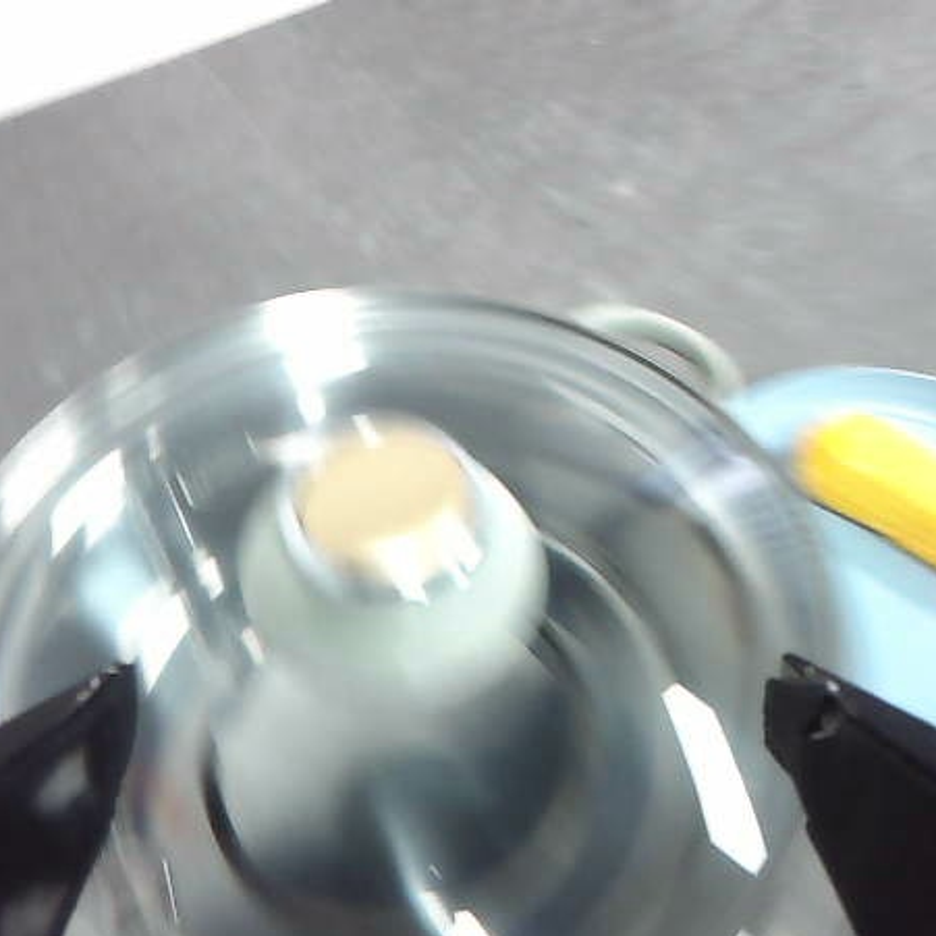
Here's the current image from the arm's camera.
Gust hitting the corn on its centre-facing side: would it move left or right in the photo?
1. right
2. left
1. right

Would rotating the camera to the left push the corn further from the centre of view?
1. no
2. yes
2. yes

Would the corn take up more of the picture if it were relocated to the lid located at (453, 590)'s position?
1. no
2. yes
2. yes

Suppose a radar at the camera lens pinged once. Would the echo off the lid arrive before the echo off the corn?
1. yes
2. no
1. yes

